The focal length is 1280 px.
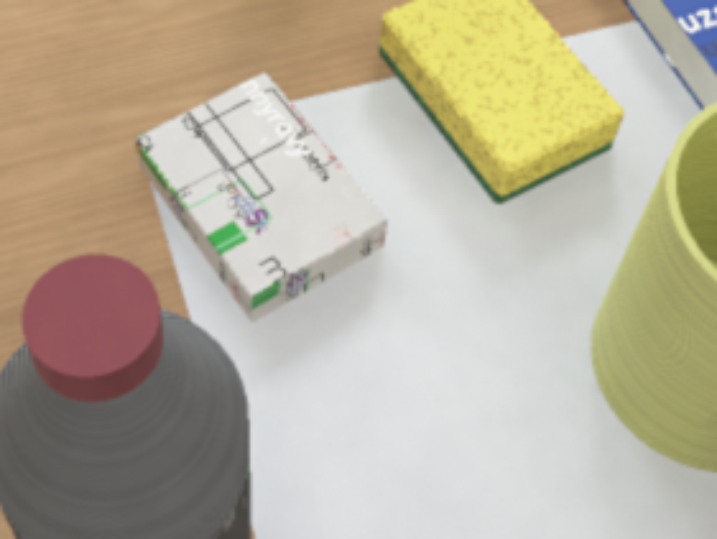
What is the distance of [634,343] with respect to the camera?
453mm

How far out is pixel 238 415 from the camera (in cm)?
32.9

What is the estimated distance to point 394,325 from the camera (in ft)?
1.65

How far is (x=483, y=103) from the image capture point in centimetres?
52.5

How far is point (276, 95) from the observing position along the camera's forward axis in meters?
0.53
